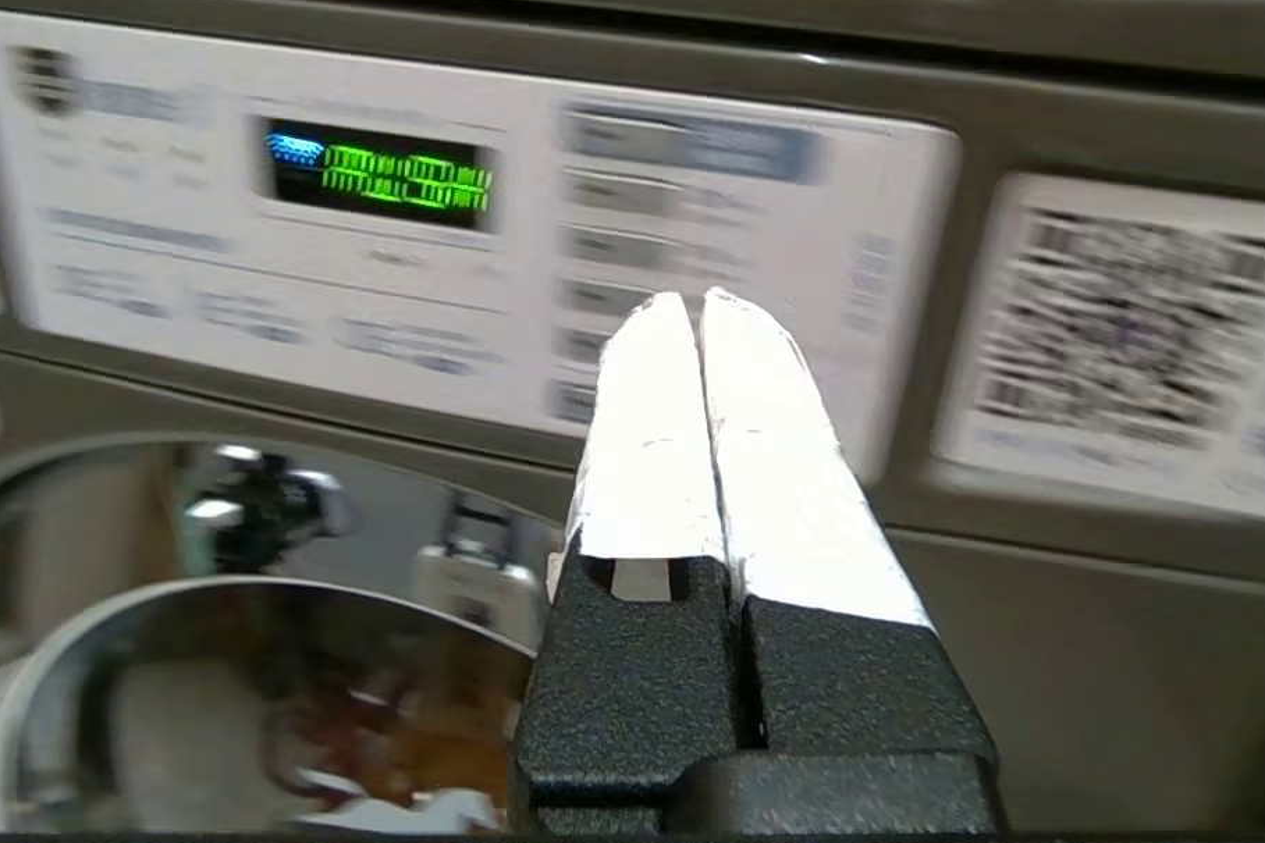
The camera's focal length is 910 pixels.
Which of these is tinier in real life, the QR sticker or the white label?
the QR sticker

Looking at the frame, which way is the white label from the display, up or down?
down

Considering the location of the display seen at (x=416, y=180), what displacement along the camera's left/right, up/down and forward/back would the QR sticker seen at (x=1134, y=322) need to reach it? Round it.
19 cm to the left; 4 cm up; 2 cm forward

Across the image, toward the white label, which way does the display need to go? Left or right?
right

